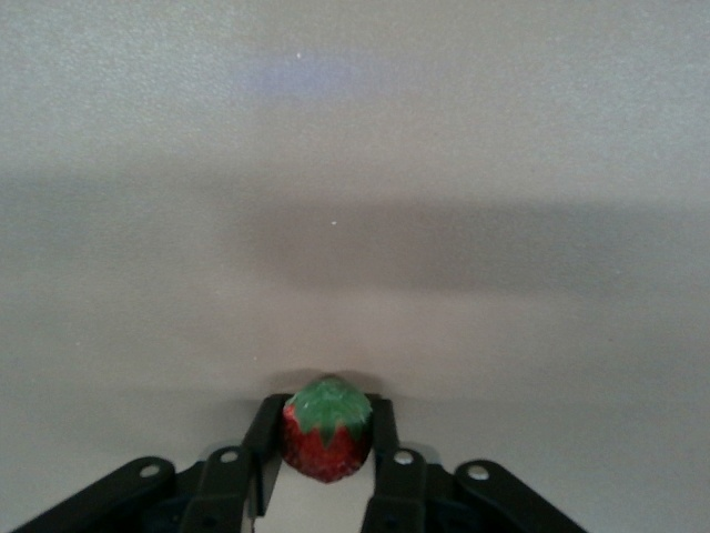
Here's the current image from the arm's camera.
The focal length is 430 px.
the spot at pixel <649, 462> z-depth (meters):
0.167
the spot at pixel <649, 462> to the spot at pixel <516, 156> straight line (meters):
0.133
camera depth of the spot at pixel <516, 156> (meters):
0.135
estimated depth of the spot at pixel <533, 166> (meters):
0.136
point-to-point distance the spot at pixel <46, 506>–the spot at pixel <37, 82> (meters):
0.159
the spot at pixel <46, 506> camera range (meters):
0.170
